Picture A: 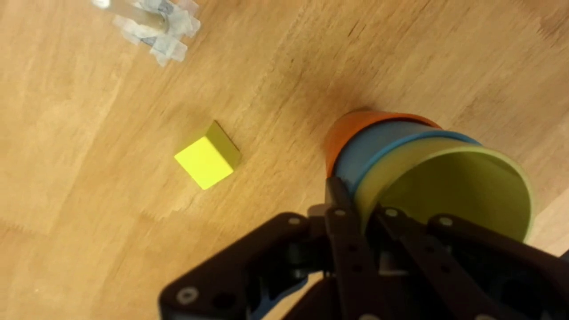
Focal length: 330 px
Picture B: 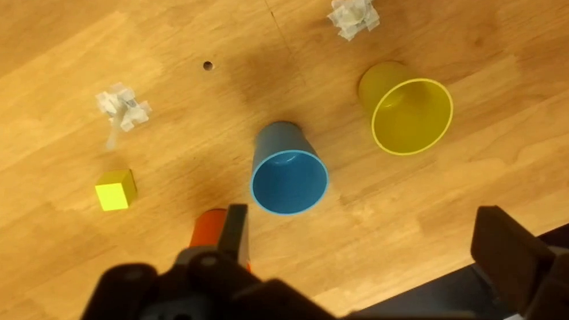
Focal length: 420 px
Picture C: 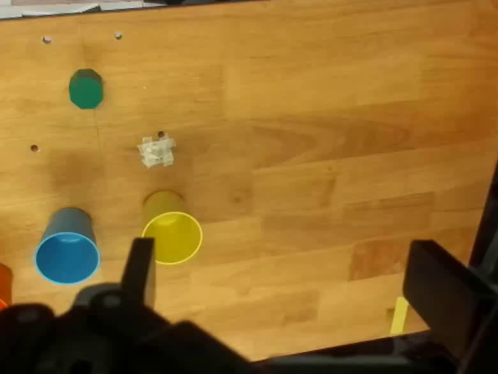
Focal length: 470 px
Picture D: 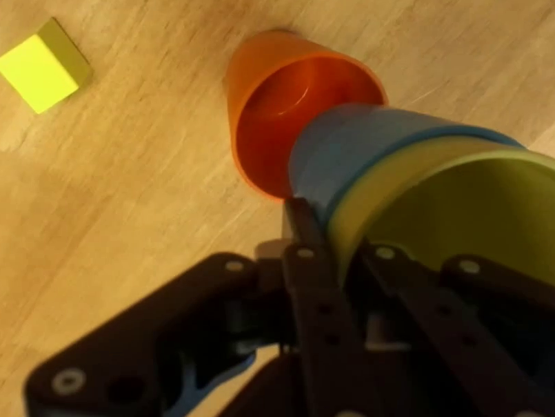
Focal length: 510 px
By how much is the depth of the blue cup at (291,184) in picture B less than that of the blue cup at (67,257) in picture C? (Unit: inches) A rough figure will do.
6
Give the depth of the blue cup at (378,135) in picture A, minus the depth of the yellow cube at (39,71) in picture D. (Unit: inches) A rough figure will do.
-4
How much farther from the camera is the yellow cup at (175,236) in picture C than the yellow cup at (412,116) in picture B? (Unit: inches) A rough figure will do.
8
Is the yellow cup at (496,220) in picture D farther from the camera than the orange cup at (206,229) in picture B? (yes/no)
no
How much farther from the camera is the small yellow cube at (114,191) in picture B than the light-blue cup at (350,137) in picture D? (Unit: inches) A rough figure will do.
11
